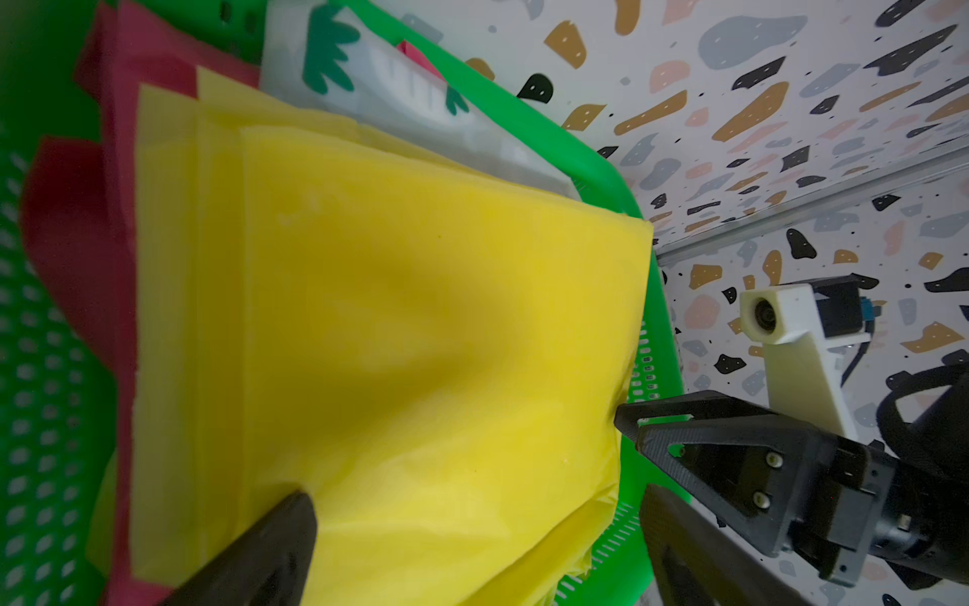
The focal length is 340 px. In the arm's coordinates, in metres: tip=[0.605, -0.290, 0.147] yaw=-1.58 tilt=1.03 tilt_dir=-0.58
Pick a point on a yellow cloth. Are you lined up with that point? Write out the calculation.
Yellow cloth: pixel (388, 335)
Where the gripper would land if it went straight down: (423, 494)
Error right in the image ≈ -0.023 m
Error up in the image ≈ 0.045 m
Image right, in the arm's axes = (cos(yaw), sin(yaw)) = (cos(-1.58), sin(-1.58)) = (-0.009, -1.000)
Image up, in the arm's axes = (-sin(yaw), cos(yaw)) = (1.000, -0.009)
Move = error right × image right + error up × image up = -0.023 × (-0.009, -1.000) + 0.045 × (1.000, -0.009) = (0.045, 0.023) m
Target = tip + move = (0.605, -0.290) + (0.045, 0.023) = (0.650, -0.267) m
Length of the move = √(0.045² + 0.023²) = 0.051 m
Lined up (within 0.02 m)? 0.051 ≥ 0.02, so no
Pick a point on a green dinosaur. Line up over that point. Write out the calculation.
Green dinosaur: pixel (328, 34)
Where the gripper would land if it went straight down: (423, 494)
Error right in the image ≈ -0.058 m
Error up in the image ≈ 0.125 m
Image right, in the arm's axes = (cos(yaw), sin(yaw)) = (cos(-1.58), sin(-1.58)) = (-0.009, -1.000)
Image up, in the arm's axes = (-sin(yaw), cos(yaw)) = (1.000, -0.009)
Move = error right × image right + error up × image up = -0.058 × (-0.009, -1.000) + 0.125 × (1.000, -0.009) = (0.126, 0.057) m
Target = tip + move = (0.605, -0.290) + (0.126, 0.057) = (0.731, -0.233) m
Length of the move = √(0.126² + 0.057²) = 0.138 m
Already lined up (within 0.02 m)? 0.138 ≥ 0.02, so no
